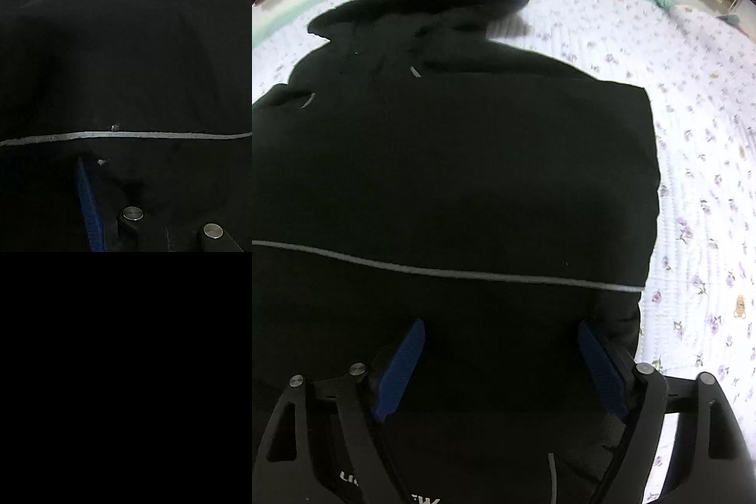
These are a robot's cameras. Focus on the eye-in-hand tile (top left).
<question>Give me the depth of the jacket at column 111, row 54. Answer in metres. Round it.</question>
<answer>0.13 metres</answer>
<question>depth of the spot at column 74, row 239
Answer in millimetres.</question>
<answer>124 millimetres</answer>
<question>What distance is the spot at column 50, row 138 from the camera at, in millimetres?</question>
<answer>122 millimetres</answer>
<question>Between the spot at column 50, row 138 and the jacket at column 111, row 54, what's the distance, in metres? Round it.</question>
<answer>0.05 metres</answer>
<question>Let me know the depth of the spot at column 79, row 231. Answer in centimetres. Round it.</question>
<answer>13 centimetres</answer>
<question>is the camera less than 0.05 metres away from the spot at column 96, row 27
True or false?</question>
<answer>false</answer>
